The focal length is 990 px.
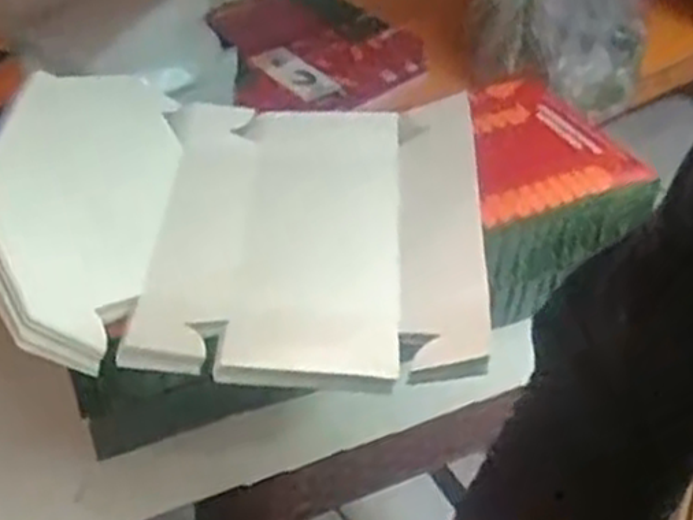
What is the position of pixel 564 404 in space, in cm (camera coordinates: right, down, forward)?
(8.6, 5.7, 39.9)

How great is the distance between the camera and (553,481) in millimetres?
406

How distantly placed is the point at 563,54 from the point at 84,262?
85.3 cm

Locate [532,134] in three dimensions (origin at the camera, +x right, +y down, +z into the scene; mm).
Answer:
(157, -106, 849)

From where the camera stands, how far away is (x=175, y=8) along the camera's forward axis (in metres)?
1.145

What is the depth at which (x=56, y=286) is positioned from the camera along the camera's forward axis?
68.2cm

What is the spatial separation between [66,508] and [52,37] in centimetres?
77.1

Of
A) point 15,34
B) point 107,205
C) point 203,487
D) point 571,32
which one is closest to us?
point 203,487

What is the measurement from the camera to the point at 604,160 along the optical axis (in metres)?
0.804

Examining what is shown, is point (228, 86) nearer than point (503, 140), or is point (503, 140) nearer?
point (503, 140)

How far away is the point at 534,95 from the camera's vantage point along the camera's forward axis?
87.7cm

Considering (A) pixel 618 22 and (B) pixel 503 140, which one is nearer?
(B) pixel 503 140

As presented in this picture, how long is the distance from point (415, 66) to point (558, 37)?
0.212 m

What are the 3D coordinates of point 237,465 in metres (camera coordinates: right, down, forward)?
(-0.076, 0.144, 0.687)

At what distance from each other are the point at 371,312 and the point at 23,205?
247mm

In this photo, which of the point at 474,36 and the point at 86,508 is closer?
the point at 86,508

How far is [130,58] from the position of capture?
3.725 feet

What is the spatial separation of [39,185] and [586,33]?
93.1 cm

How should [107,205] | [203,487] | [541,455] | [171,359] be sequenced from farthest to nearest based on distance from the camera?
[107,205] → [203,487] → [171,359] → [541,455]

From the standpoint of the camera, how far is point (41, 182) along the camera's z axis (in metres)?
0.684

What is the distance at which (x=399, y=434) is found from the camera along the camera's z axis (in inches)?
28.72

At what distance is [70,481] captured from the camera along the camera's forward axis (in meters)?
0.667

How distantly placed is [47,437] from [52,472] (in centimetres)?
3.4
